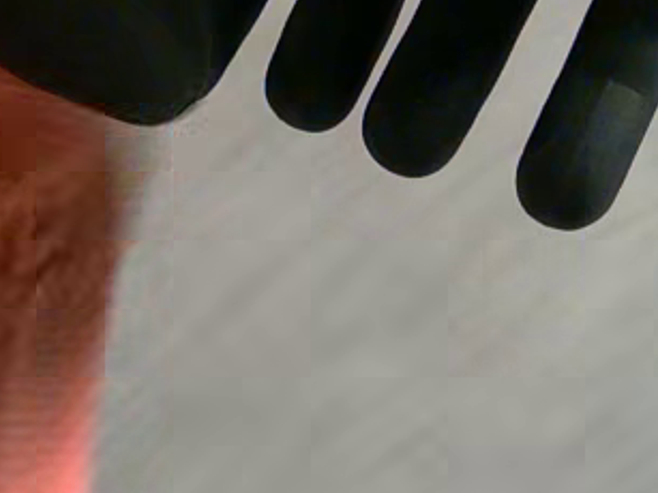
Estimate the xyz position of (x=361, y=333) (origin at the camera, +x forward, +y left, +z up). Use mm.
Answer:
(542, -20, -55)

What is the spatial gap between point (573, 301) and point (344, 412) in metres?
0.17

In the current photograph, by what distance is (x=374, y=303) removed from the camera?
0.54 meters

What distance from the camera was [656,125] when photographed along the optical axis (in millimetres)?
555

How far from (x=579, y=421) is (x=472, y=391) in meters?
0.07

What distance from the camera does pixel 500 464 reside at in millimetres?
558

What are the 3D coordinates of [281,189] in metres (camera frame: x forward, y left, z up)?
(0.530, 0.030, 0.036)

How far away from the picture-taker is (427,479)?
553mm

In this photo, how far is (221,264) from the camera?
529 mm

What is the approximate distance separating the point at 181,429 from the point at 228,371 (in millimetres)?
46

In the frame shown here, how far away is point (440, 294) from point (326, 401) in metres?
0.10

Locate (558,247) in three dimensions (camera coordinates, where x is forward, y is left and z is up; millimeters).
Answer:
(553, -148, 0)

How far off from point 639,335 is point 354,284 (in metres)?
0.19

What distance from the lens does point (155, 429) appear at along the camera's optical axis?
20.90 inches

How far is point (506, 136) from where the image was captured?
0.55 meters

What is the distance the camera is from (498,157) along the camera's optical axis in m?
0.55

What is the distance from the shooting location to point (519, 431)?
21.97 inches

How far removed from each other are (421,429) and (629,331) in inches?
5.95
